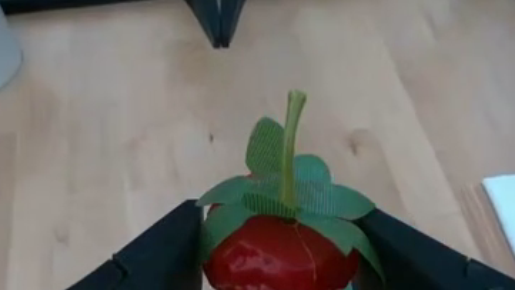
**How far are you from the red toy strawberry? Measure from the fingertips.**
2.5 cm.

